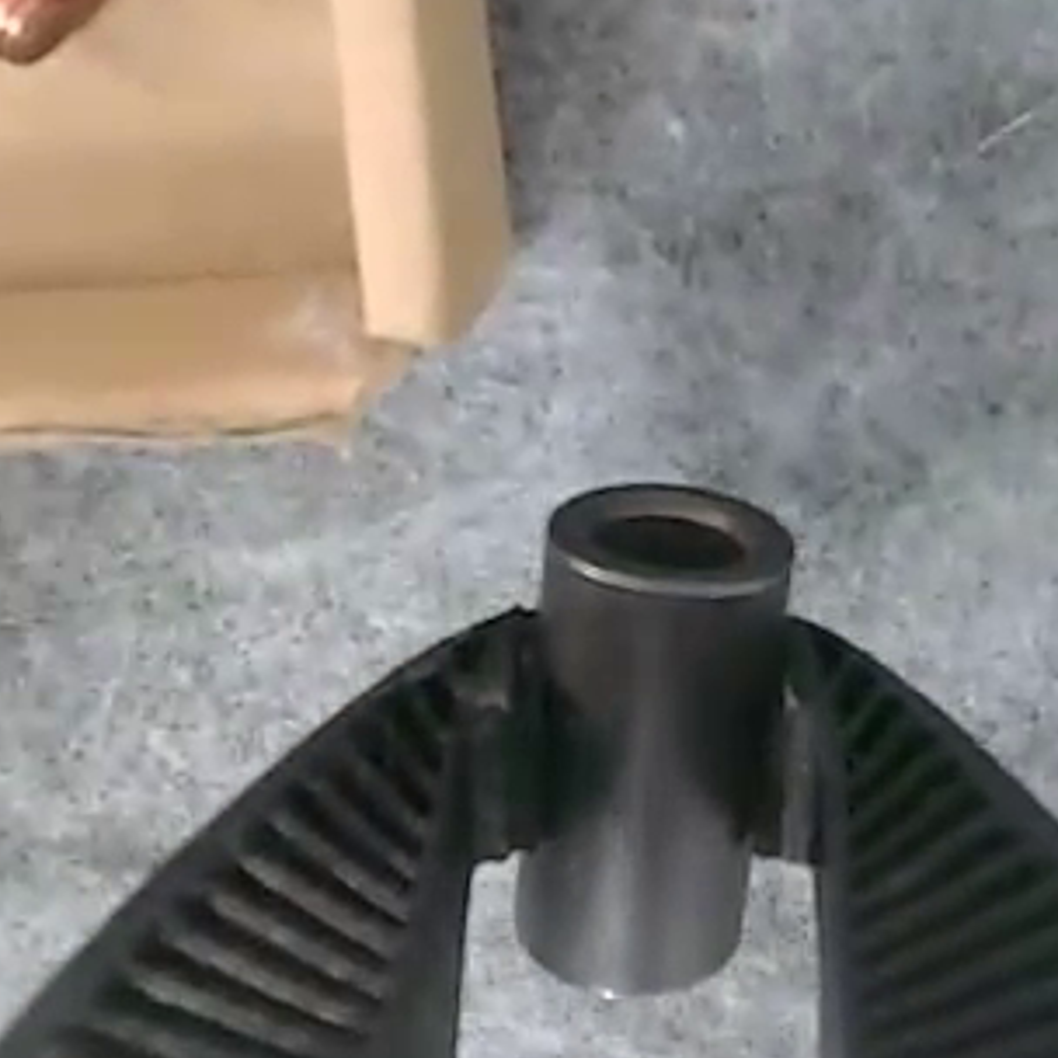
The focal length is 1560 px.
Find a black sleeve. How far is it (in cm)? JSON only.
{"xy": [649, 816], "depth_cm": 11.8}
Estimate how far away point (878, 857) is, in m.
0.102
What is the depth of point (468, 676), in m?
0.119
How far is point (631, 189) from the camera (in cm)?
14.4
